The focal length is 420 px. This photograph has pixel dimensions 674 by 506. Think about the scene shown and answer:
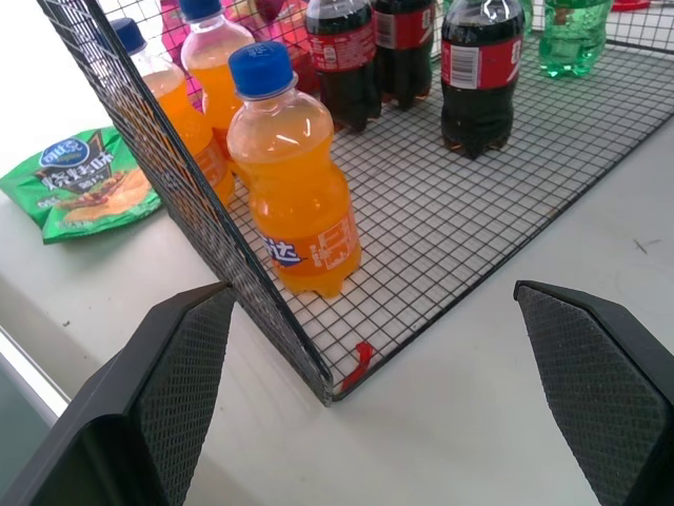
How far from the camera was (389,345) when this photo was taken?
25.1 cm

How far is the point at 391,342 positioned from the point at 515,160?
20.2 centimetres

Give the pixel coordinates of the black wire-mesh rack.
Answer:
[441, 226]

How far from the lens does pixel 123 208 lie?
15.42 inches

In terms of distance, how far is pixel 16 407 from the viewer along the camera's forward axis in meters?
0.193

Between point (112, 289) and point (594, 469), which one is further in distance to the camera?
point (112, 289)

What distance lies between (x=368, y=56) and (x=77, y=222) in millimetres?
298

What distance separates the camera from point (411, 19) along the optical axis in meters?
0.364

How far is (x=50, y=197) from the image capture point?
1.341 ft

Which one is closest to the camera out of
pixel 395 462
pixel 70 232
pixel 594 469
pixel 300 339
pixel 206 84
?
pixel 594 469

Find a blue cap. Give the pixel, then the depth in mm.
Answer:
[262,71], 186 mm

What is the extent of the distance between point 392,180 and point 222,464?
0.819 ft

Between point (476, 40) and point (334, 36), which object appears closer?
point (476, 40)

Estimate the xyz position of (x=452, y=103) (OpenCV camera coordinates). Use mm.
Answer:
(95, -124, 334)

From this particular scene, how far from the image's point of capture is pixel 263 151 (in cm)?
20.4

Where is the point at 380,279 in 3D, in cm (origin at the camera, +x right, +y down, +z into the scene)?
(3.1, 1.6, 28.9)

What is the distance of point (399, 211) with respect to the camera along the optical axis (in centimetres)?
33.2

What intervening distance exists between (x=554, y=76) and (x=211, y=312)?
1.517ft

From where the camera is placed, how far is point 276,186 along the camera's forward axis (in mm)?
218
